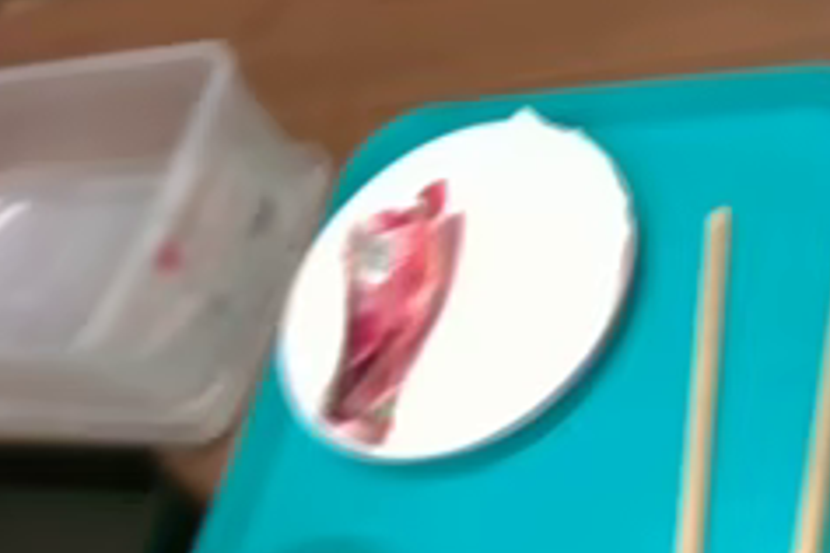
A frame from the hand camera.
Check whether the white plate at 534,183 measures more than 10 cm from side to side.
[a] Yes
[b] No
[a] Yes
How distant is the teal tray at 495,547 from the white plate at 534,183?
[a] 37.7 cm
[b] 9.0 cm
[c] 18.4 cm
[c] 18.4 cm
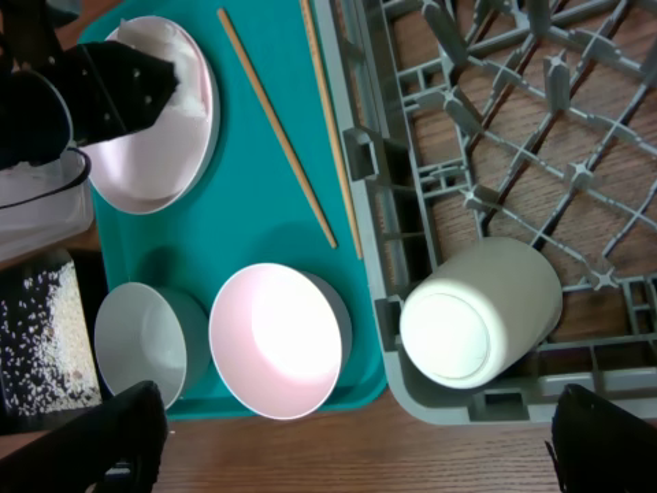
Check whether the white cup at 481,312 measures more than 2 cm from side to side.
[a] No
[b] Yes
[b] Yes
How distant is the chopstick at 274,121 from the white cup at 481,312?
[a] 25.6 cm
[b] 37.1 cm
[a] 25.6 cm
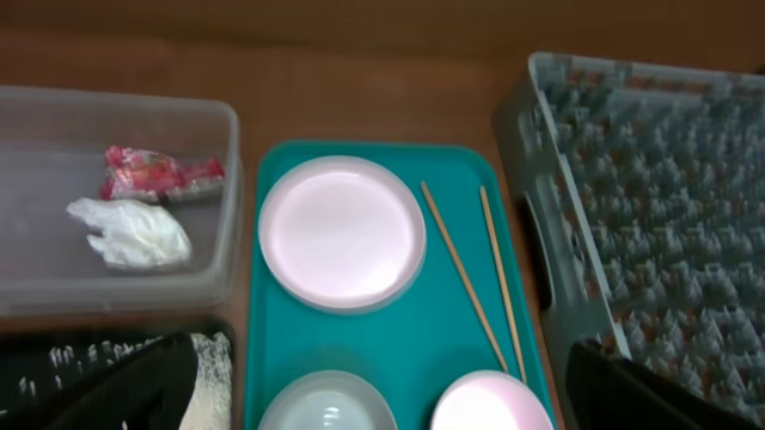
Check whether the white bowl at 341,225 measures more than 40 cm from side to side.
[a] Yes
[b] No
[b] No
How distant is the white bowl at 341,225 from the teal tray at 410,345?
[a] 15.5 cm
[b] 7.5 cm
[a] 15.5 cm
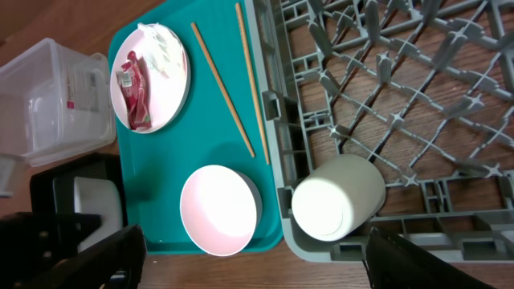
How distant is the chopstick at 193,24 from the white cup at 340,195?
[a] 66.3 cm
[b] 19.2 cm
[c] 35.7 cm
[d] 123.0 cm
[c] 35.7 cm
